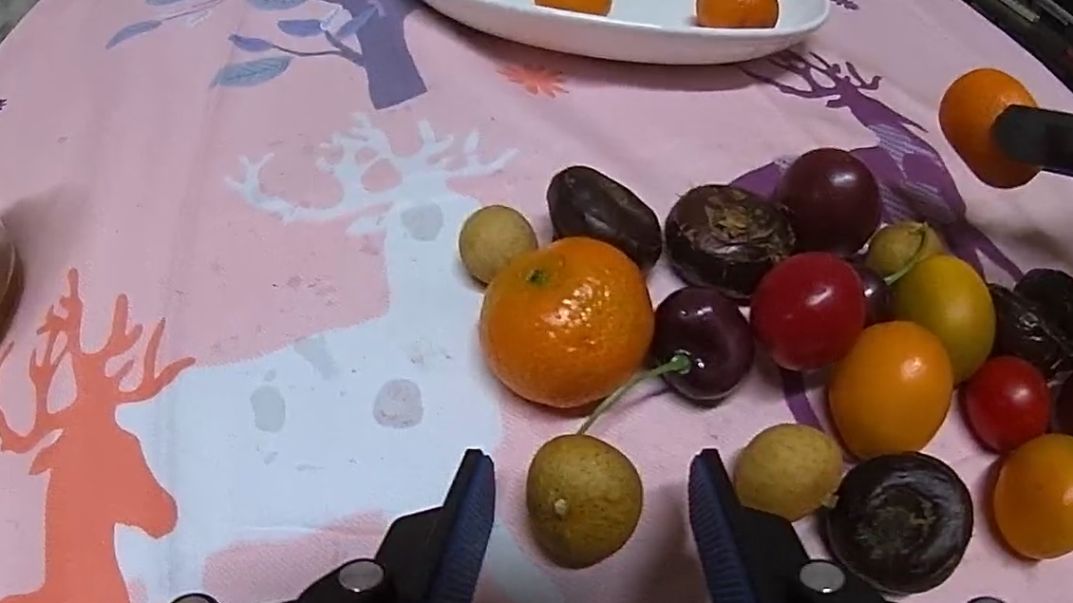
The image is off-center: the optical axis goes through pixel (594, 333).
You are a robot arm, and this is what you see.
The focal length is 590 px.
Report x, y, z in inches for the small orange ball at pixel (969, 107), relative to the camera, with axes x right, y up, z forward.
(5.0, 2.9, 6.2)
